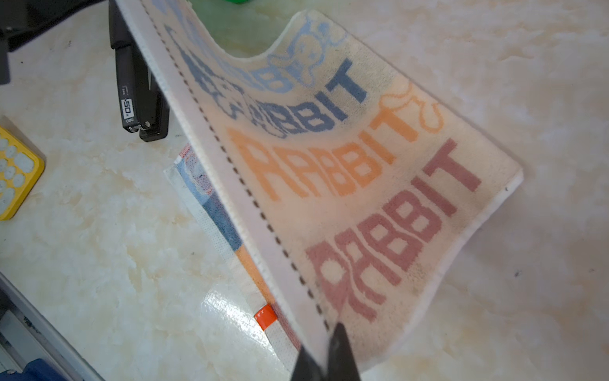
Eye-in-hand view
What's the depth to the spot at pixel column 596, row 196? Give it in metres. 0.186 m, roughly.
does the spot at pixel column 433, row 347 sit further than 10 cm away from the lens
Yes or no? yes
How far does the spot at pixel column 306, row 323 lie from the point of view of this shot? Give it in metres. About 0.081 m from the camera.
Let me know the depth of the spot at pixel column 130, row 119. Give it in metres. It's roughly 0.297 m from the lens.
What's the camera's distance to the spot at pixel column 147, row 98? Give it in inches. I'd say 12.2 in.
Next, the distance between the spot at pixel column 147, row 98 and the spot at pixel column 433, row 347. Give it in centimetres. Approximately 36.4 cm.
